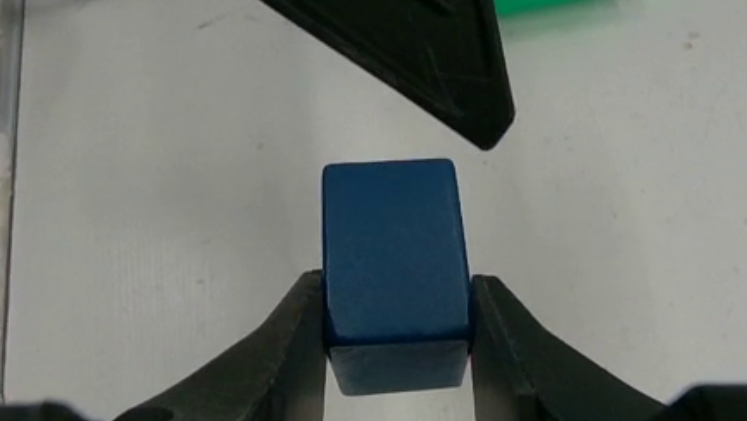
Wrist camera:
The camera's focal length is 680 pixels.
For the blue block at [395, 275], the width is 3 centimeters.
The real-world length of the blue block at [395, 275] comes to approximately 5 centimeters.
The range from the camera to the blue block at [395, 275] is 13 centimeters.
